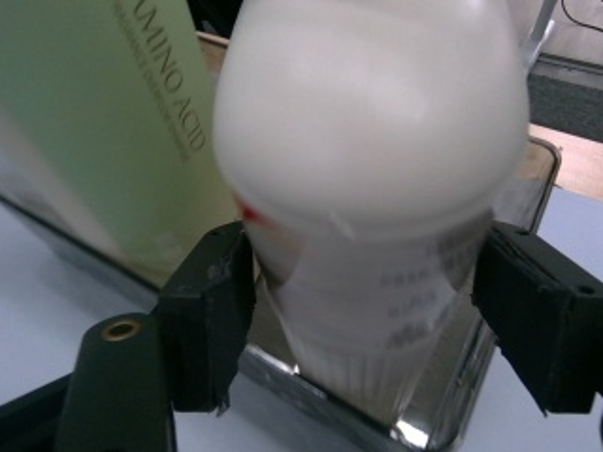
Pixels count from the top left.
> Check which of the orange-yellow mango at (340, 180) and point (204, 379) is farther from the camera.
Not in view.
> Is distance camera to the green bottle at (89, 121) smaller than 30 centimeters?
Yes.
